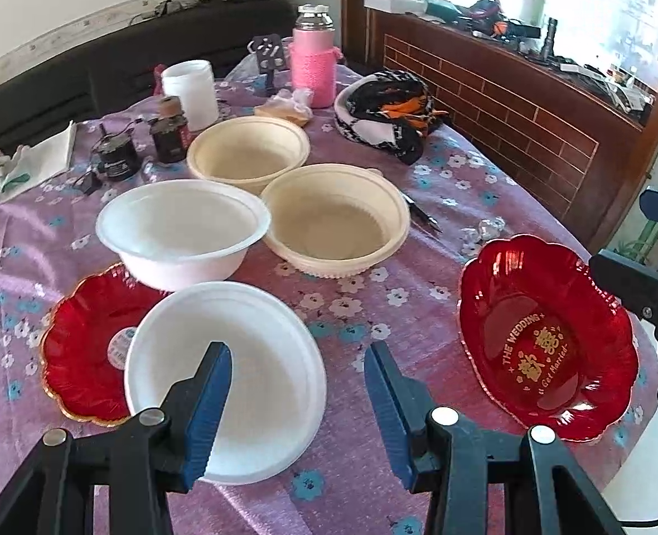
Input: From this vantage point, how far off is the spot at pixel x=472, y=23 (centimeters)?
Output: Approx. 86.2 centimeters.
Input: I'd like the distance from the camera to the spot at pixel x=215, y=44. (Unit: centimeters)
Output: Approx. 122.1 centimeters.
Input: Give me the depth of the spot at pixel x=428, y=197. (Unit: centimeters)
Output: Approx. 40.9 centimeters.
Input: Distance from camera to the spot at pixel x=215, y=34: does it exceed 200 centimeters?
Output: No.
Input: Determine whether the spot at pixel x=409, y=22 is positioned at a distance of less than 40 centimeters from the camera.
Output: No.
